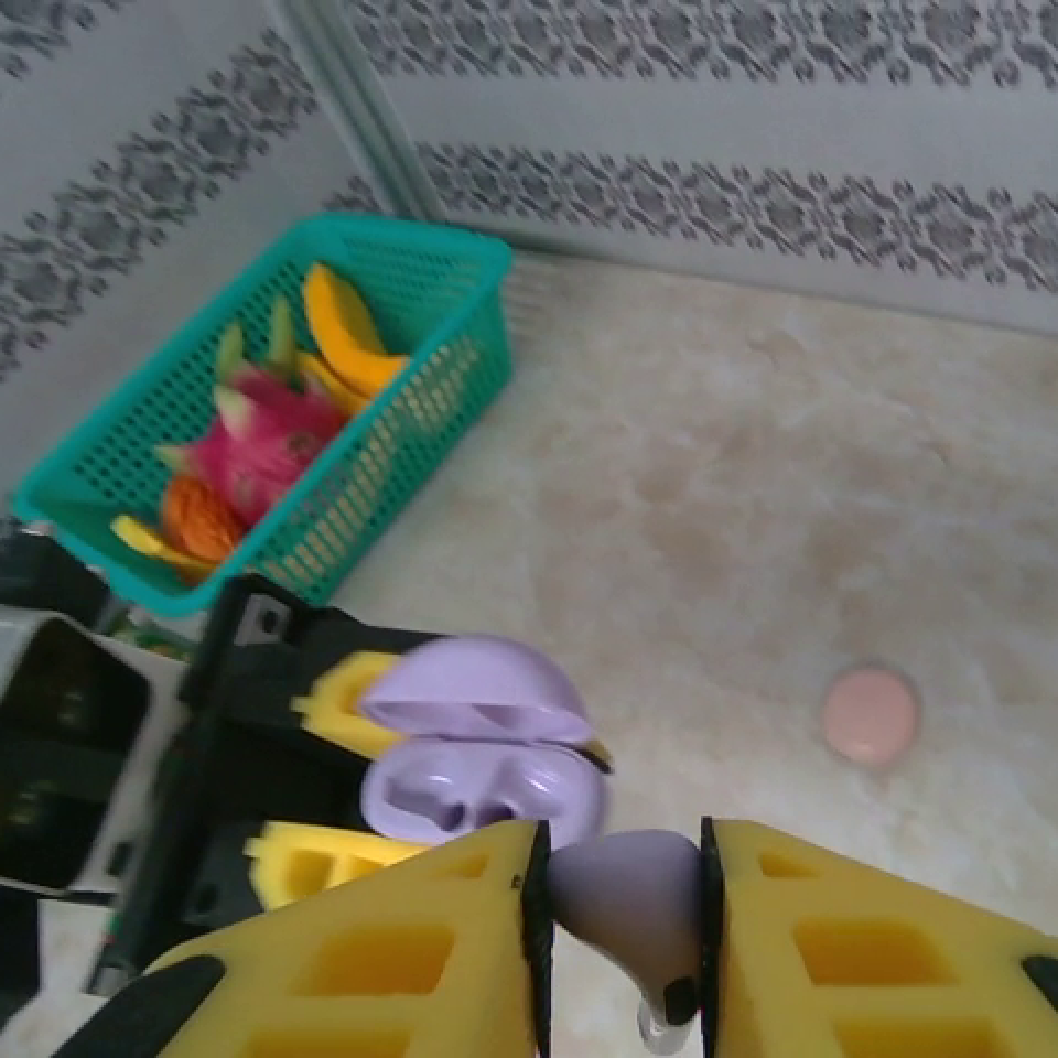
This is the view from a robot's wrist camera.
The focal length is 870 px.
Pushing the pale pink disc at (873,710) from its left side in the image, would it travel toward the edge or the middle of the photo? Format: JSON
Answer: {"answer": "the edge"}
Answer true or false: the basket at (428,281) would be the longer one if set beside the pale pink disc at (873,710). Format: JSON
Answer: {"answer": "true"}
